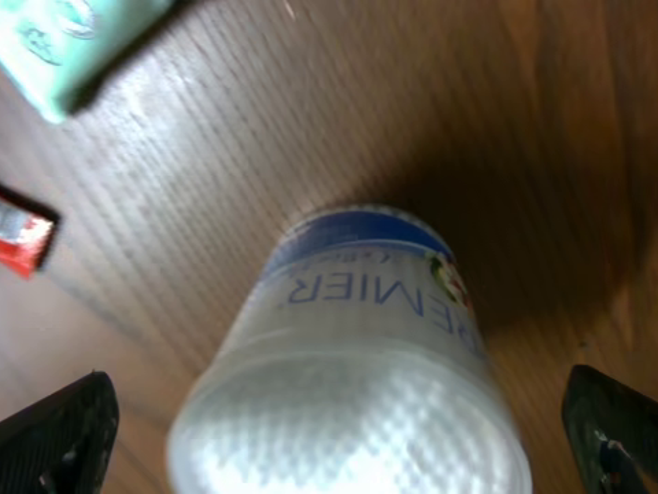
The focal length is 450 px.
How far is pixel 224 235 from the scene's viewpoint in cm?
16.7

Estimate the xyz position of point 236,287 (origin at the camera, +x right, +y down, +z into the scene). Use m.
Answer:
(-0.037, 0.016, 0.177)

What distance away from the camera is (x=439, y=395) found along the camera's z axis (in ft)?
0.263

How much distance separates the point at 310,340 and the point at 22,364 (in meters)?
0.195

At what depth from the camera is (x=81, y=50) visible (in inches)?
4.79

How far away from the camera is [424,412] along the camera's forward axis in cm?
8.1

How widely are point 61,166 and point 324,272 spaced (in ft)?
0.380

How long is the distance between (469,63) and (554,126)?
0.109ft

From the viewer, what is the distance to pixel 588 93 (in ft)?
0.428

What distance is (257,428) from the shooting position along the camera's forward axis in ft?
0.273

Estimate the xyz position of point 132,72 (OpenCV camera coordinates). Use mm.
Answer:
(-64, -57, 144)

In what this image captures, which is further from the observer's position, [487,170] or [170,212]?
[170,212]

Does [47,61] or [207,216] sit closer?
[47,61]

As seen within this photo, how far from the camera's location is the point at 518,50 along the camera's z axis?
12.8cm

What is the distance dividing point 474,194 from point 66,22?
0.423ft

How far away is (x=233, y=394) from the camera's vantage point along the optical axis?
8.4cm

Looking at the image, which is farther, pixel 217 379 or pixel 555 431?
pixel 555 431

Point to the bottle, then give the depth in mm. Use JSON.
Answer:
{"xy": [348, 371], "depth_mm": 81}
